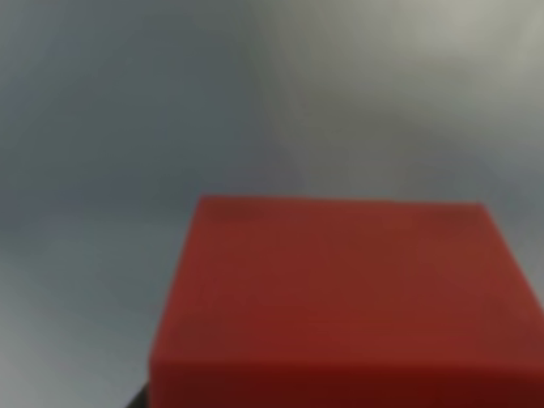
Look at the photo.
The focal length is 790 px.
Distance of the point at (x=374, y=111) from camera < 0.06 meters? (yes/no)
No
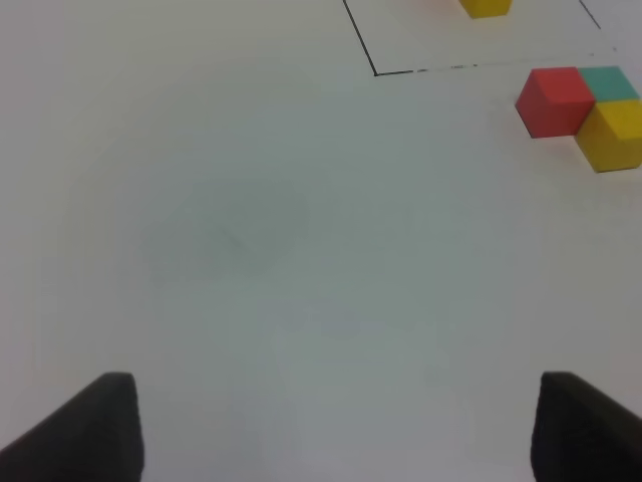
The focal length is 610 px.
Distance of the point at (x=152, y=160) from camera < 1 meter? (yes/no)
Yes
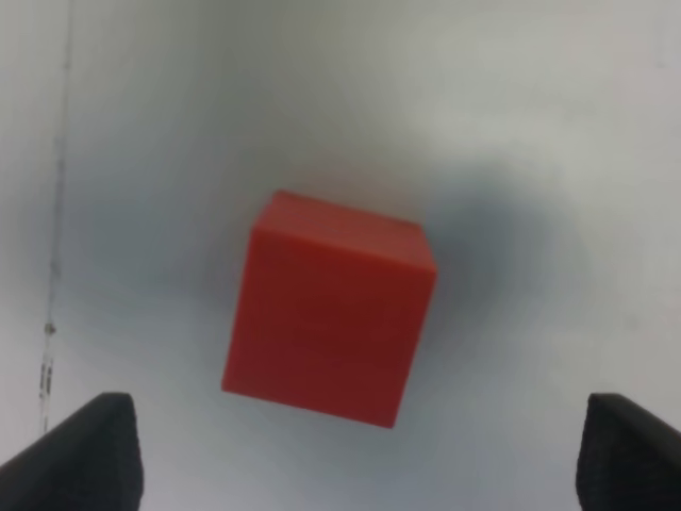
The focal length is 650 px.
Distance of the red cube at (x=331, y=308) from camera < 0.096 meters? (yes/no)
No
